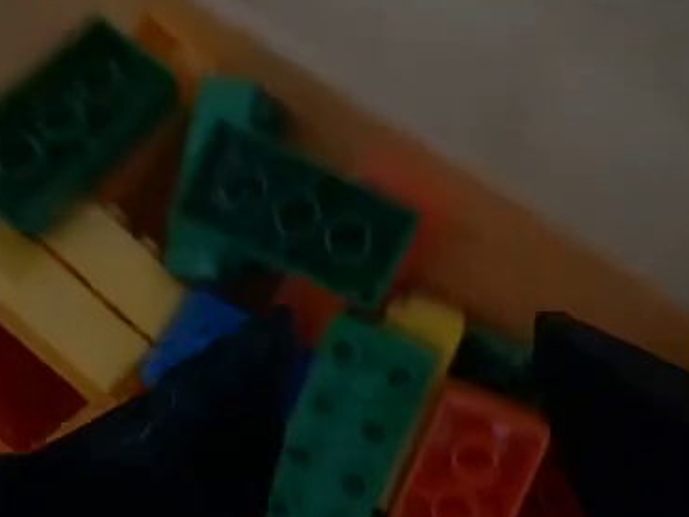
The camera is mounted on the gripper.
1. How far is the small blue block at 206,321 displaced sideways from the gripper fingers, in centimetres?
The horizontal offset in the image from the tool tip to the small blue block at 206,321 is 5.7 cm to the left.
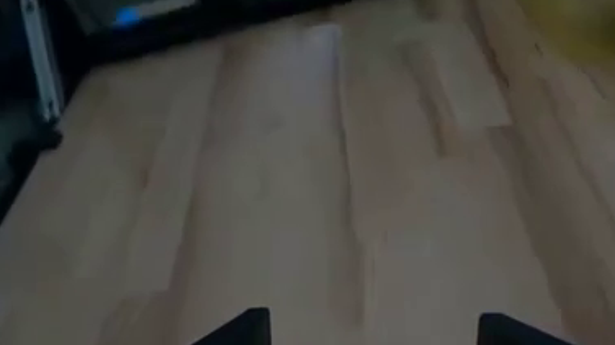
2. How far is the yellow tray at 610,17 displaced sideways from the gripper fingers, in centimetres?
The horizontal offset in the image from the tool tip to the yellow tray at 610,17 is 21.2 cm to the right.
